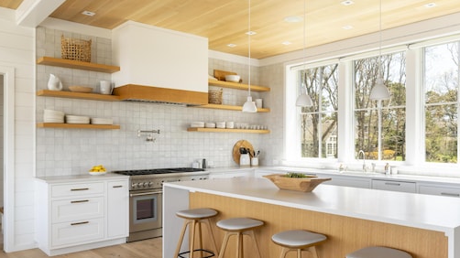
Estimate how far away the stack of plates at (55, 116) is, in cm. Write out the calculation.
Edges: (43, 115), (64, 116)
Real size: about 26.2 cm
Size in pixels = sqrt((64 - 43)^2 + (116 - 115)^2) = 21 px
Focal length: about 390 px
Depth = focal length * real size / size in pixels = 390 * 26.2 / 21 = 486.6 cm
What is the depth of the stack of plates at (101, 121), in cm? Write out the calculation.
Edges: (90, 121), (113, 121)
Real size: about 29.8 cm
Size in pixels = 113 - 90 = 23 px
Depth = focal length * real size / size in pixels = 390 * 29.8 / 23 = 505.3 cm
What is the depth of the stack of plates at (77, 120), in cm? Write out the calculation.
Edges: (65, 118), (90, 120)
Real size: about 30.6 cm
Size in pixels = sqrt((90 - 65)^2 + (120 - 118)^2) = 25 px
Depth = focal length * real size / size in pixels = 390 * 30.6 / 25 = 477.4 cm
